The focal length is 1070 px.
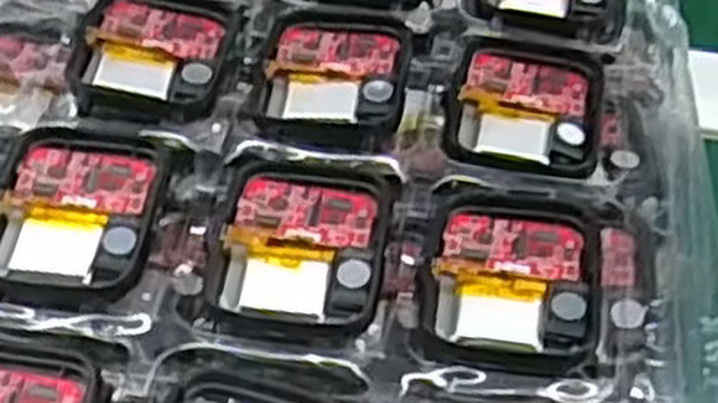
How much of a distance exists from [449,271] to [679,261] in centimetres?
5.6

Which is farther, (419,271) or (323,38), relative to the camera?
(323,38)

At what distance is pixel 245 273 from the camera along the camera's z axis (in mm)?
232

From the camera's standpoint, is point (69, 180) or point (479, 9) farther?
point (479, 9)

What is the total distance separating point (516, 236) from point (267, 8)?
0.321ft

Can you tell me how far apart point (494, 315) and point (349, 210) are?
0.133ft

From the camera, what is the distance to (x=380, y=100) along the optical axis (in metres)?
0.264

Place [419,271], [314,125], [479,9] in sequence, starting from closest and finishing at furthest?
1. [419,271]
2. [314,125]
3. [479,9]

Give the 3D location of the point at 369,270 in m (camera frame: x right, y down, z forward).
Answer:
(0.002, 0.015, 0.229)

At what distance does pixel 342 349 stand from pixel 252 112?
7.1cm

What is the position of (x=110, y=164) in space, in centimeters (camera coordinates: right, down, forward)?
(-5.7, -0.8, 24.7)

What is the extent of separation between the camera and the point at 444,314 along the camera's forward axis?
0.227 meters

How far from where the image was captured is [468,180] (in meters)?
0.249

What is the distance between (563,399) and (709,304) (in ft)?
0.177

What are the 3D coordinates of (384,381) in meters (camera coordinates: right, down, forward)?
(0.005, 0.036, 0.214)

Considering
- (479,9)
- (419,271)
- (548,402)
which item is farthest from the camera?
(479,9)

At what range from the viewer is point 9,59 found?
0.289 metres

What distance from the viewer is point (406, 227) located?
239mm

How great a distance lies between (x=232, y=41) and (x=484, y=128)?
0.228 ft

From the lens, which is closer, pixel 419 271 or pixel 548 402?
pixel 548 402

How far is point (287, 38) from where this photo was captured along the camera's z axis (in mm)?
279

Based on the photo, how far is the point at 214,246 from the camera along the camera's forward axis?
23.5 centimetres

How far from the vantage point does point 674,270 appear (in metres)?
0.246
